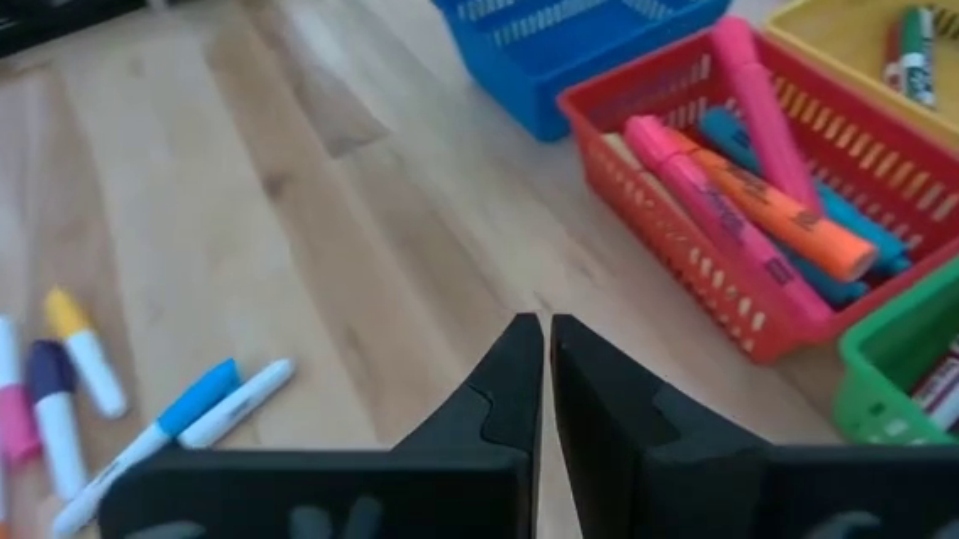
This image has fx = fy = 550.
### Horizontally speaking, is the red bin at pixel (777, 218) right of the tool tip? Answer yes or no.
Yes.

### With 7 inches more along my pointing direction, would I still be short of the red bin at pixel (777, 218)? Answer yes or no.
No.

